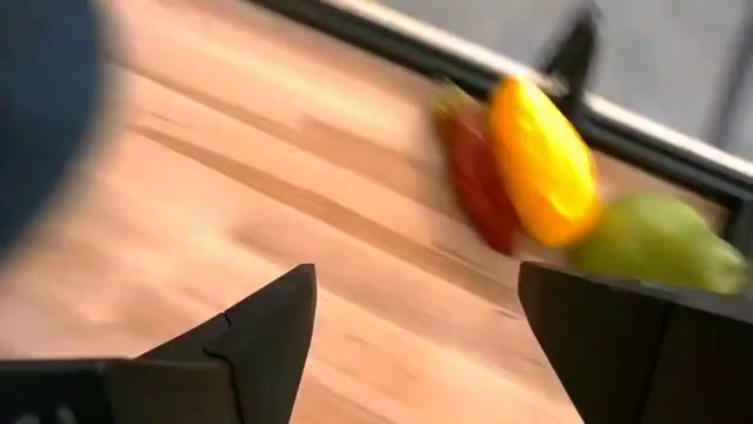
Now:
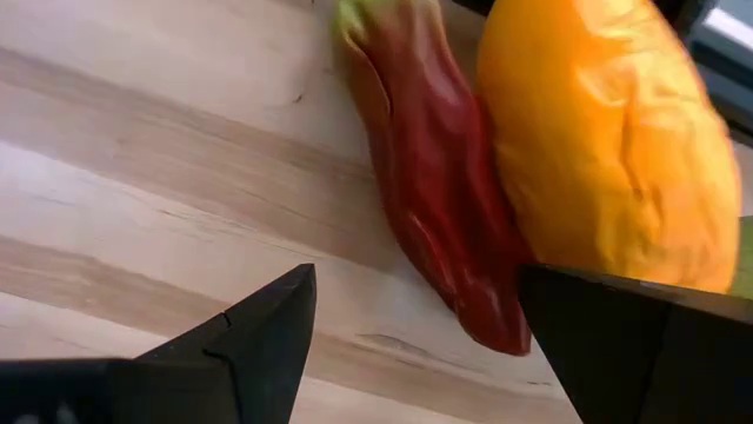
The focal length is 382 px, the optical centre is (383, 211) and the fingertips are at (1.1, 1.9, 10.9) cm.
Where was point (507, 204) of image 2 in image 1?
[504, 191]
